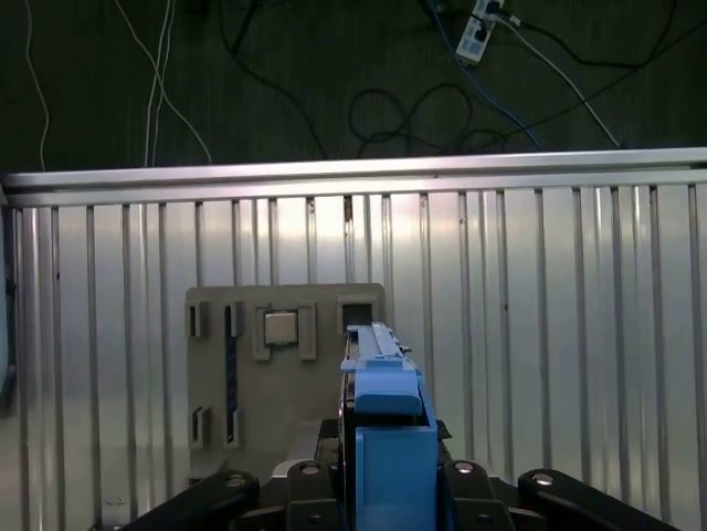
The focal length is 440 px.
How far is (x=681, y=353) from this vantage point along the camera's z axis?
1.481 feet

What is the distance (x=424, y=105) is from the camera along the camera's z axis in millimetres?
1302

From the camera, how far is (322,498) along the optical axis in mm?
96

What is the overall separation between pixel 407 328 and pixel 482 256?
0.110 m

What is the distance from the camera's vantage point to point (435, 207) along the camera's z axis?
46.2cm

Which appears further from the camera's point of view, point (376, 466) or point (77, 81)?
point (77, 81)

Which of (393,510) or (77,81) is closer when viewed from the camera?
(393,510)

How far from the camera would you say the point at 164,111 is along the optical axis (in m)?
1.331

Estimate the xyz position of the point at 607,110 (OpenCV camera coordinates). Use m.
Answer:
(0.762, -0.477, 1.291)

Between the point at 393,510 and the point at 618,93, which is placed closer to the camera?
the point at 393,510

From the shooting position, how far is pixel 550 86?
4.249 feet

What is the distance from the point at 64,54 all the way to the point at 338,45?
85.7 centimetres

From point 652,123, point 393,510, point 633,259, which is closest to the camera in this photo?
point 393,510

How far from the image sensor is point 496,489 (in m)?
0.111

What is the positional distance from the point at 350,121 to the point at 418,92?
0.715 ft

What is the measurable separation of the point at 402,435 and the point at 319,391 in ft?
1.144

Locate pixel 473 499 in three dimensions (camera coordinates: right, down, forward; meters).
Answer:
(0.027, 0.051, 0.097)

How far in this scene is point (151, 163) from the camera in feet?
4.370

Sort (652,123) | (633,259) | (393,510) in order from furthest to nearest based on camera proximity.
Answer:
(652,123), (633,259), (393,510)

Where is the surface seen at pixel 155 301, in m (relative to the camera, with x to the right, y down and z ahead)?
(-0.210, 0.033, 0.469)

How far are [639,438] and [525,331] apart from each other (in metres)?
0.162

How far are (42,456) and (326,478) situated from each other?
0.512m

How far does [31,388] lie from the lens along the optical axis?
471mm
